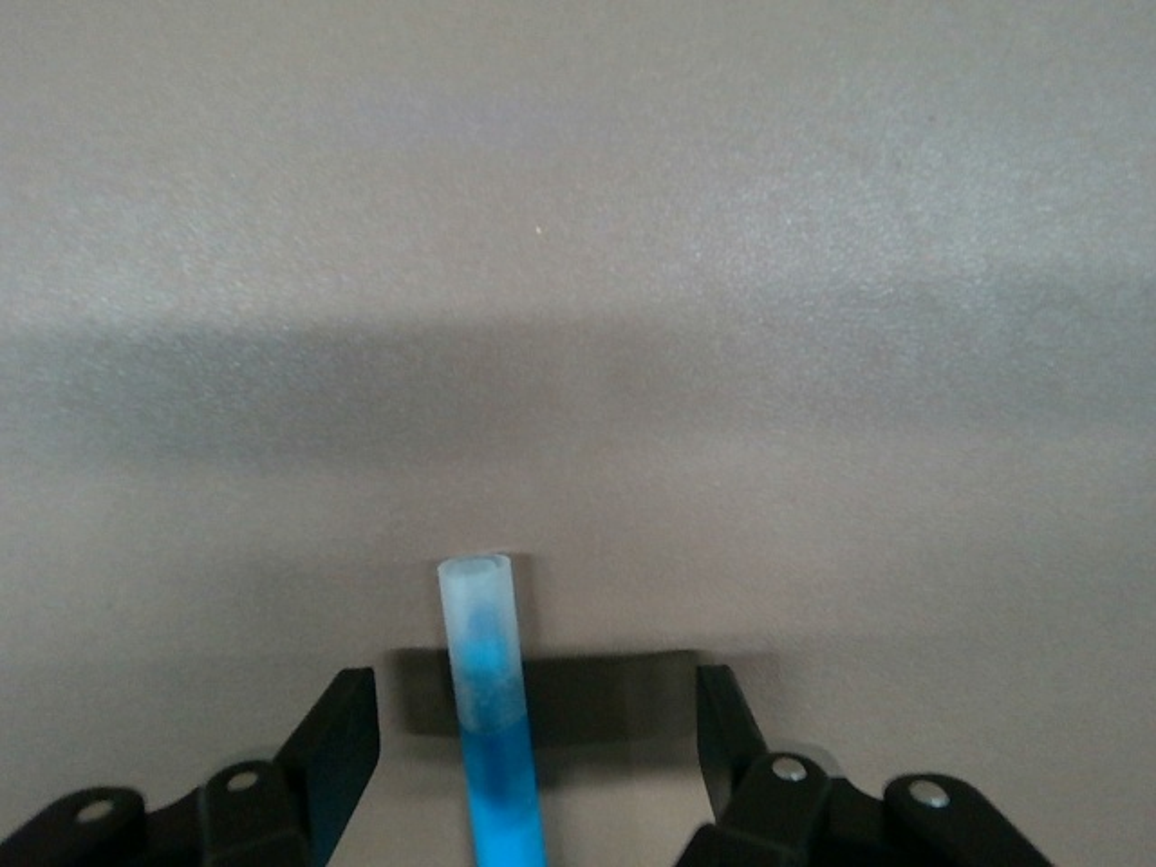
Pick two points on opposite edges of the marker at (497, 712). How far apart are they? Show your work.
Real size ≈ 1.5 cm
Edge pixels: (457, 717), (525, 709)
Size in pixels = √((525 - 457)² + (717 - 709)²) = 68 px
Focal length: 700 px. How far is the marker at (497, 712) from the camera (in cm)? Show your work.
Depth = focal length · real size / size in pixels = 700 · 1.5 / 68 = 15.4 cm
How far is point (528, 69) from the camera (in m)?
0.137
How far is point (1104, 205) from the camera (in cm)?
13.8
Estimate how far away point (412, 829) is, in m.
0.165
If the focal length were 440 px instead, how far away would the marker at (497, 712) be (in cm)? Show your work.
Depth = focal length · real size / size in pixels = 440 · 1.5 / 68 = 9.7 cm
